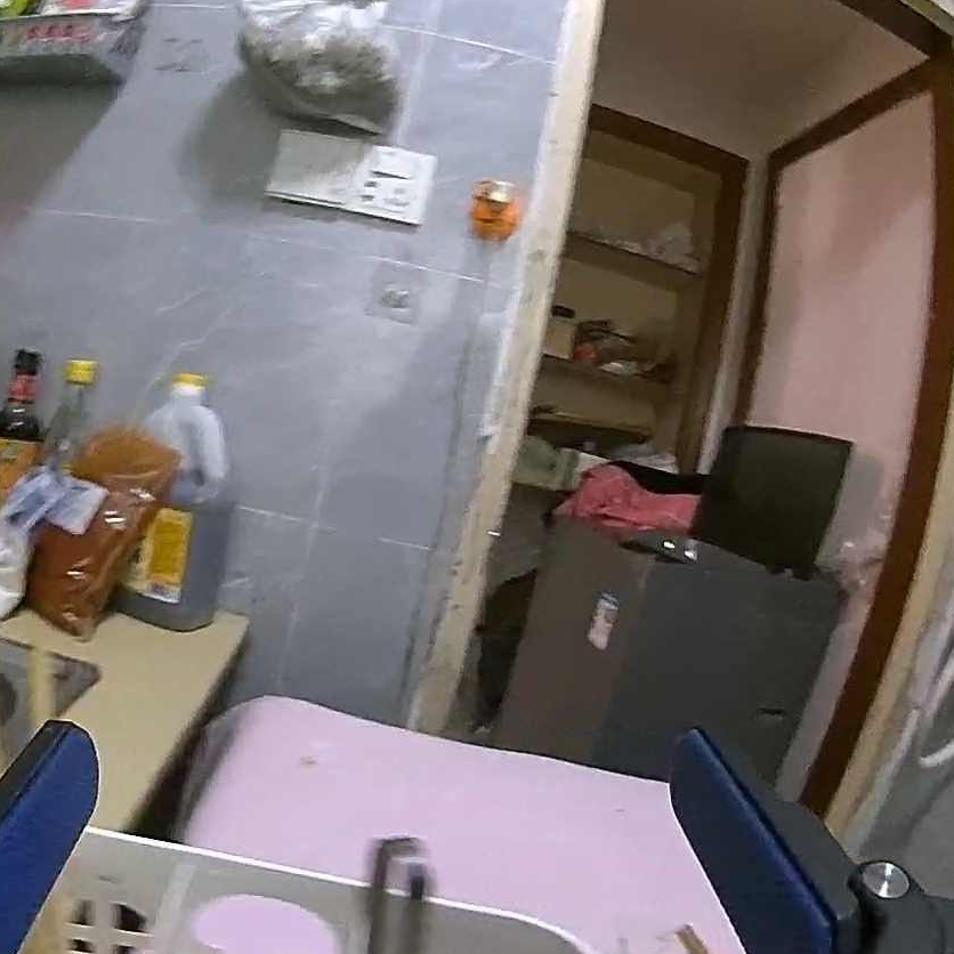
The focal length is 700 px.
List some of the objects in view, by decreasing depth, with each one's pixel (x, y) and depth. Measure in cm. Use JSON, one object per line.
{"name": "gray refrigerator", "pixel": [630, 644], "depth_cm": 116.4}
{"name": "white plastic jug", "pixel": [175, 577], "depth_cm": 67.0}
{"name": "brown plastic bag", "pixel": [72, 576], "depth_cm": 61.5}

